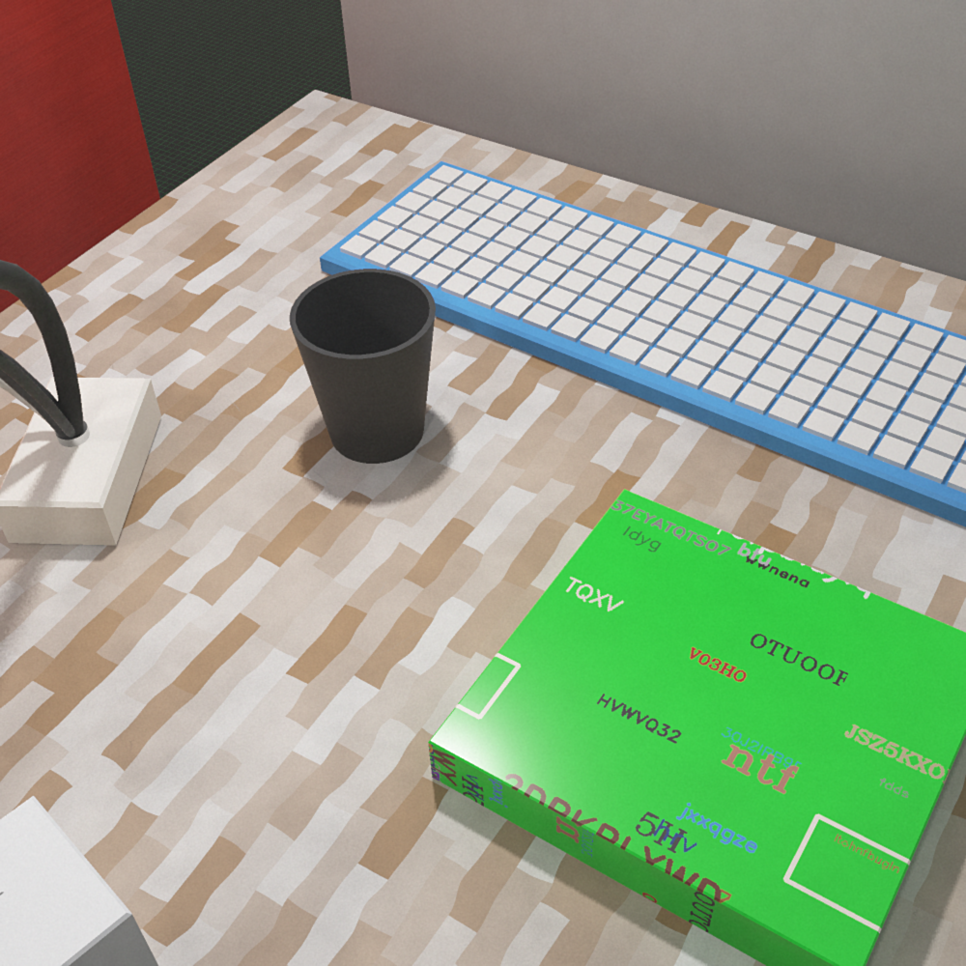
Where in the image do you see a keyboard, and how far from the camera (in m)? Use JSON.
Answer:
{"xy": [686, 330], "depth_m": 0.691}

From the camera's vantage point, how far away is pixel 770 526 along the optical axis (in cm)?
60.9

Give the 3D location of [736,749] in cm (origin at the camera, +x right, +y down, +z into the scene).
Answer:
(10.1, 10.6, 48.8)

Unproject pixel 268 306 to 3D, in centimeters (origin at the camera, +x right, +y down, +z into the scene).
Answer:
(-13.0, -10.7, 74.6)

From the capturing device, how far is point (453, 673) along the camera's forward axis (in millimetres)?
552

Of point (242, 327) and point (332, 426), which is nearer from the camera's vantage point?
point (332, 426)

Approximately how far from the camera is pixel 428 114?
3.169 ft

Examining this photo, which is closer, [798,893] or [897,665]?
[798,893]

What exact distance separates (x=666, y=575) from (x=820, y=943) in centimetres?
17.4

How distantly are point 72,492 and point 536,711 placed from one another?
0.26 m

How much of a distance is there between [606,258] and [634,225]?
0.140ft

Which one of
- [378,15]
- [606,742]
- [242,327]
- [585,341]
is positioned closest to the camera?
[606,742]

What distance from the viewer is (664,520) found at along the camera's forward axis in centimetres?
57.6

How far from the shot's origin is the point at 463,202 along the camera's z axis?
79.2cm

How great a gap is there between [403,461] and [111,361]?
19.4cm

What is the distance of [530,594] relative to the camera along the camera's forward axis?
0.58 metres

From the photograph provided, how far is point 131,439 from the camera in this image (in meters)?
0.63

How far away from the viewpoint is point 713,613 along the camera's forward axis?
0.54 metres
